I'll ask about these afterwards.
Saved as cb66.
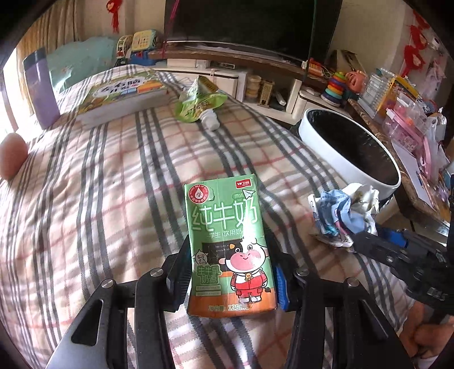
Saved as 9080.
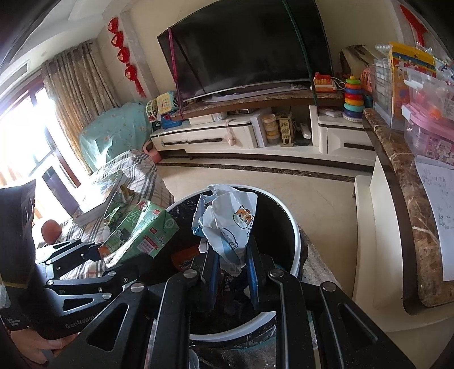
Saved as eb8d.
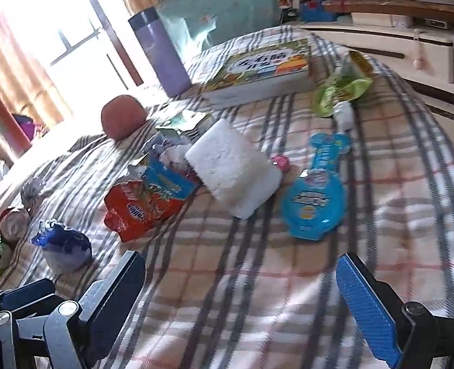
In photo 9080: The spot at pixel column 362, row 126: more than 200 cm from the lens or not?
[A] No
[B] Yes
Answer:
A
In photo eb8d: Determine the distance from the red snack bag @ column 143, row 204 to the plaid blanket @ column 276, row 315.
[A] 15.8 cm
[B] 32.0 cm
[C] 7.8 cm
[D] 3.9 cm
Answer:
A
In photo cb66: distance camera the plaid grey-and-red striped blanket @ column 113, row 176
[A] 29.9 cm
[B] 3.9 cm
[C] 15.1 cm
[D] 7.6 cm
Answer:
C
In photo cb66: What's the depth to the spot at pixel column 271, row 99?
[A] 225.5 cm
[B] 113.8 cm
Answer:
B
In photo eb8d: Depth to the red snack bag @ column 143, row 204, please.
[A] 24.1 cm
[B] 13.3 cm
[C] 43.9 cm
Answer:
A
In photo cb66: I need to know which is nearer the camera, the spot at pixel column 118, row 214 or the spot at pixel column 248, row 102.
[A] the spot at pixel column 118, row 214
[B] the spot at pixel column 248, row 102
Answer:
A
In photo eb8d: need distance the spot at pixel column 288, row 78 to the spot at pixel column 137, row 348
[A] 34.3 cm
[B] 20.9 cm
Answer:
A
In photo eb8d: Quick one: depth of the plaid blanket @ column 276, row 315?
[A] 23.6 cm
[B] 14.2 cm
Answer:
B
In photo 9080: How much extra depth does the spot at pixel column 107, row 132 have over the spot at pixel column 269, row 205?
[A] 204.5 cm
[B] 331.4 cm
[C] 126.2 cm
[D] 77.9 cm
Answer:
C
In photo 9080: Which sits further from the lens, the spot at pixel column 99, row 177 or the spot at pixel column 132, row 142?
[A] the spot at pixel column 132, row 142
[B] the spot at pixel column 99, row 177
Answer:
A
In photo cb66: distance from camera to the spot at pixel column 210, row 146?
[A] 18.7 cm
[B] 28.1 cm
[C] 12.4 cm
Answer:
A
